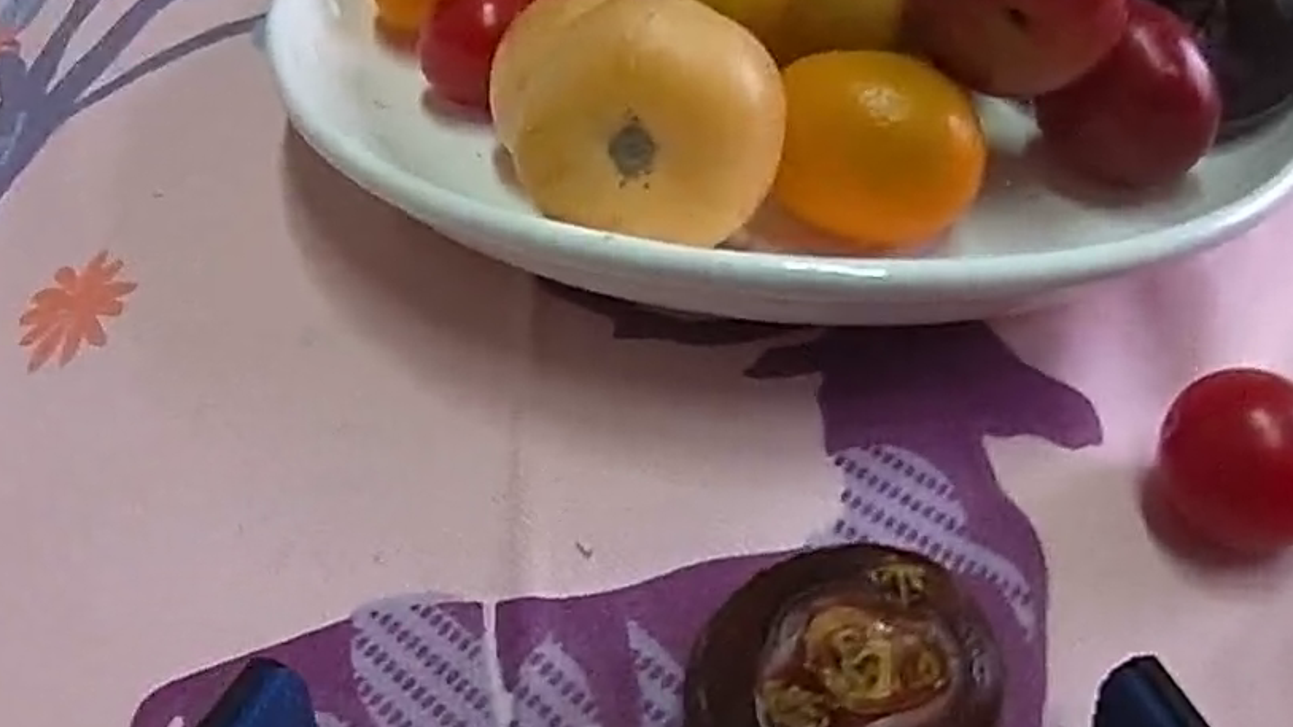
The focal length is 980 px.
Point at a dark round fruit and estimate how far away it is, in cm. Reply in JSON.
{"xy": [851, 676], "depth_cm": 10.9}
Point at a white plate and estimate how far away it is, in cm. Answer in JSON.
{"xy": [337, 45], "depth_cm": 20.5}
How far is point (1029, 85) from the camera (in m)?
0.16
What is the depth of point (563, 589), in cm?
14.4
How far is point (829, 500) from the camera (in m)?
0.15
